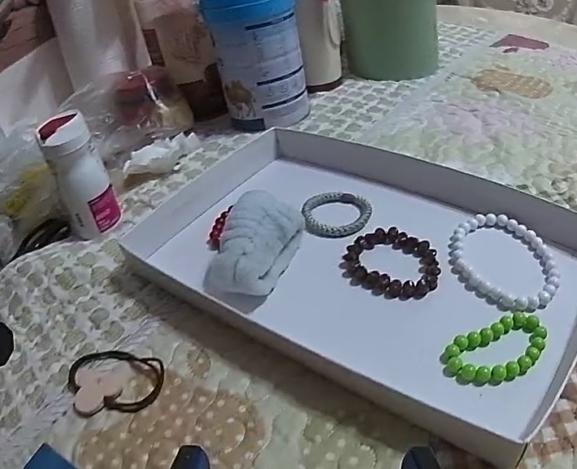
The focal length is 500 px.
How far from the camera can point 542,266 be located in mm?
346

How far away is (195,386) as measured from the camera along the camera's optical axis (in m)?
0.31

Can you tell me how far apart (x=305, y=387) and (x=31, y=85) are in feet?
1.76

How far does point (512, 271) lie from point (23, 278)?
419 millimetres

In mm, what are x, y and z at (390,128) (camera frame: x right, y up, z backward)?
(112, 121, -548)

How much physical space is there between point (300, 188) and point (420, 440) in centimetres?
27.5

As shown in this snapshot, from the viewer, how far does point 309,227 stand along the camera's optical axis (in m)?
0.41

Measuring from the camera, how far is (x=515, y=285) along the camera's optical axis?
33.4 centimetres

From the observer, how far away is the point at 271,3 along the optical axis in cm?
50.3

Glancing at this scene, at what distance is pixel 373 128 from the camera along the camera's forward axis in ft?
1.82

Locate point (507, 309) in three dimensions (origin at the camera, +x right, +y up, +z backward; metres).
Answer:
(0.150, -0.047, -0.318)

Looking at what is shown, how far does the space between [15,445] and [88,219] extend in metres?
0.23

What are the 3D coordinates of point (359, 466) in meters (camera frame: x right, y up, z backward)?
(0.039, -0.126, -0.251)

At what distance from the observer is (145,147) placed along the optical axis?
579 mm

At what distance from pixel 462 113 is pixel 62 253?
0.46 m

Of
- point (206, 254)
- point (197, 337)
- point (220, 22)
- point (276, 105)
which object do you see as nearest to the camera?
point (197, 337)

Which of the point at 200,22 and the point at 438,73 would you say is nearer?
the point at 200,22

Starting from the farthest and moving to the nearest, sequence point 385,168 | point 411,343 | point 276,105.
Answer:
point 276,105, point 385,168, point 411,343

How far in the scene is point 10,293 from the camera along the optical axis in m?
0.42

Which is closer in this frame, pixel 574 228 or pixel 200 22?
pixel 574 228

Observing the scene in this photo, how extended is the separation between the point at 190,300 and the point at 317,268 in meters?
0.10

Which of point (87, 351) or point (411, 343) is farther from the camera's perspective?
point (87, 351)

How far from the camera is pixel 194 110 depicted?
2.117ft
